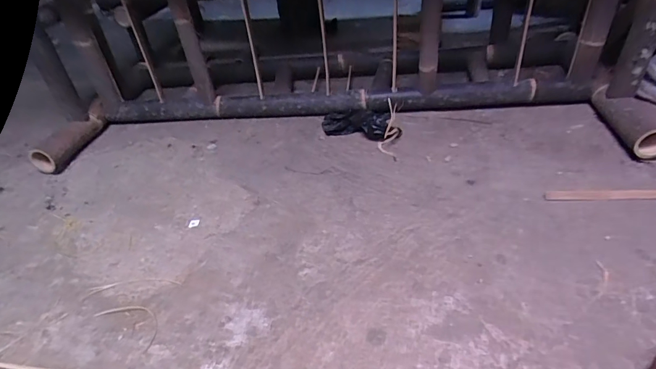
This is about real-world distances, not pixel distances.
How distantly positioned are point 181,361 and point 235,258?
0.811 ft

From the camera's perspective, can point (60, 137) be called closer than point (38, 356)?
No

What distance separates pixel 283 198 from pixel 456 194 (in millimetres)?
437

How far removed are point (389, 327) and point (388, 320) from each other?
0.016 metres

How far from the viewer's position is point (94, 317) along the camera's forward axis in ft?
2.636

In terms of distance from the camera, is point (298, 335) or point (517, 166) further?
point (517, 166)

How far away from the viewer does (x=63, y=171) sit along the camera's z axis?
127.0 centimetres

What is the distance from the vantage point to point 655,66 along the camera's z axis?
1175mm

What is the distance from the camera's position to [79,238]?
3.249ft

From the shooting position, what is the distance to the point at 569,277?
0.778m

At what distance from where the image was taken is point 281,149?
1.226 metres

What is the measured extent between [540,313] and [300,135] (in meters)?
0.807

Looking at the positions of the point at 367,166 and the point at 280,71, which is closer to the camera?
the point at 367,166

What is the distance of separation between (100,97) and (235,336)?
3.411 ft

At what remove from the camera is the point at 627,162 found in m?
1.028

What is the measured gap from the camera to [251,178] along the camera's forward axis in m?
1.140

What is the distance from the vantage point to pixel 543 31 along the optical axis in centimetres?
169.6

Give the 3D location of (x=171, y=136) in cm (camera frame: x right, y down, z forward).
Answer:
(-50.6, -15.7, 131.7)

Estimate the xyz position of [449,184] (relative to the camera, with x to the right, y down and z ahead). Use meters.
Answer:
(0.308, -0.001, 1.034)

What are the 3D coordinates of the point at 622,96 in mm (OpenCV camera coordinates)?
(807, -241, 1118)

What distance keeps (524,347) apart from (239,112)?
1046 mm

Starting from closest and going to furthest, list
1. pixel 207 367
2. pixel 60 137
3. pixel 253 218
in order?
1. pixel 207 367
2. pixel 253 218
3. pixel 60 137

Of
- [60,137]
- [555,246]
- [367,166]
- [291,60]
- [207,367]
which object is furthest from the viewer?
[291,60]
